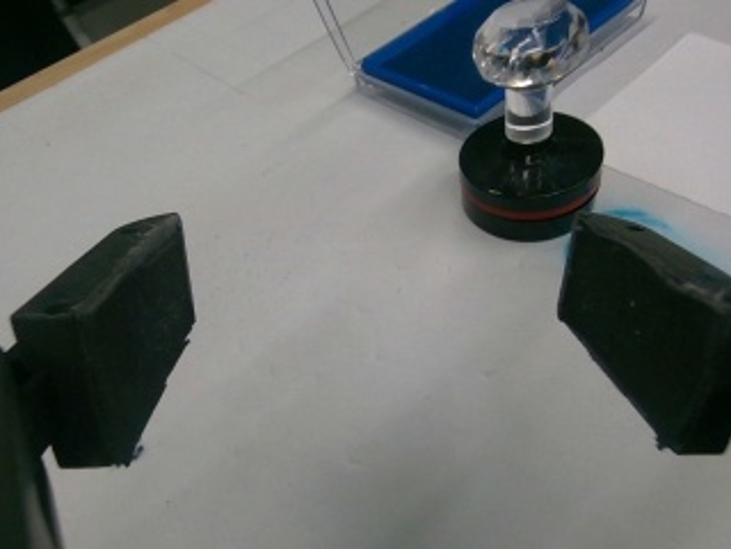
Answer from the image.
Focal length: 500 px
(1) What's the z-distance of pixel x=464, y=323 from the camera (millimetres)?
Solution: Its depth is about 173 millimetres.
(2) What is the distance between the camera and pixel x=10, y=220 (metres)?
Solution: That's 0.261 metres.
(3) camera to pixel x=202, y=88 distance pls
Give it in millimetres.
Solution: 316 millimetres, roughly.
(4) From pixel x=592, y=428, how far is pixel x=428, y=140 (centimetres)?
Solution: Best guess: 15.0 centimetres.
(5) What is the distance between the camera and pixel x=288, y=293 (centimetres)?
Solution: Roughly 19.5 centimetres.
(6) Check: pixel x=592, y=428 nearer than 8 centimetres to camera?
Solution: No.
